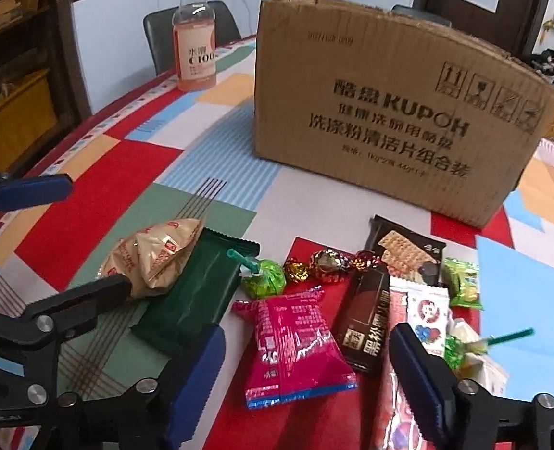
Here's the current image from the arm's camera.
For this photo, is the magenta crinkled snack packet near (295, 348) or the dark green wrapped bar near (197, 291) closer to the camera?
Comparing how far the magenta crinkled snack packet near (295, 348) and the dark green wrapped bar near (197, 291) are from the camera, the nearer is the magenta crinkled snack packet.

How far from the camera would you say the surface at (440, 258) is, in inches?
The distance between the lens and the surface at (440, 258) is 7.5 in.

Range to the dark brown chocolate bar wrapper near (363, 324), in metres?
Looking through the camera, the dark brown chocolate bar wrapper near (363, 324) is about 0.156 m away.

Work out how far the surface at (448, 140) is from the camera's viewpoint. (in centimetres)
Measured from the camera, the surface at (448, 140) is 18.7 cm away.

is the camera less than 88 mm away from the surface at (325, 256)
No.

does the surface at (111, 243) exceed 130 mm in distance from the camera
Yes.

